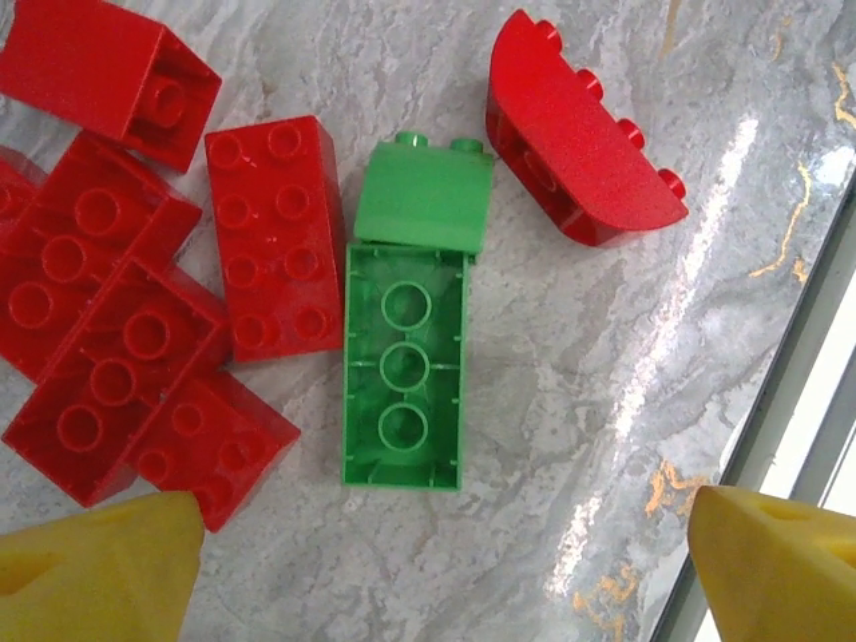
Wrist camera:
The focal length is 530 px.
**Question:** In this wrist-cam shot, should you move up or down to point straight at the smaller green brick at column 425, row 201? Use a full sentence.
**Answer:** To aim directly at the smaller green brick at column 425, row 201, the end effector must shift, in its own camera frame, up.

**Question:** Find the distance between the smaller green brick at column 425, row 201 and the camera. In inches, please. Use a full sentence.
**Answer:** The smaller green brick at column 425, row 201 sits 5.1 in from the camera.

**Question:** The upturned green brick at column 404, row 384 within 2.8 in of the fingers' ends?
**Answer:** yes

